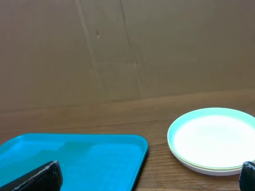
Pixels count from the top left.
### Report the depth value at the tray at pixel (65, 167). (in cm)
Its depth is about 39.1 centimetres.

### how much do we shift the wrist sideways to center the fingers on the tray at pixel (65, 167)
(in cm)
Looks like 17.8 centimetres to the left.

